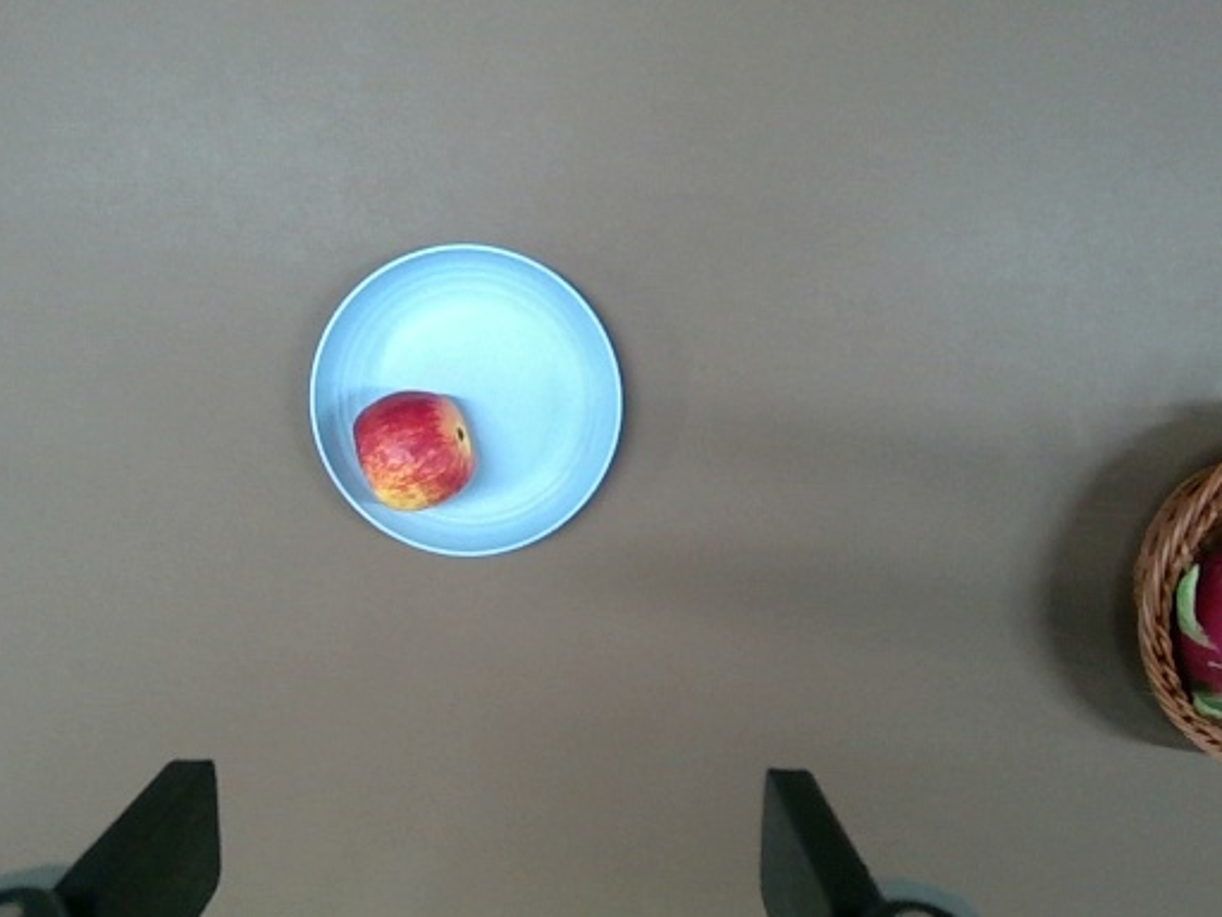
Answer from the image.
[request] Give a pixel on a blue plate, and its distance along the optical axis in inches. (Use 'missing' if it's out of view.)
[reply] 507,357, 24 inches
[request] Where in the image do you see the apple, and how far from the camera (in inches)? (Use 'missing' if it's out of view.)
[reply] 411,452, 22 inches
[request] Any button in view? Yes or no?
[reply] No.
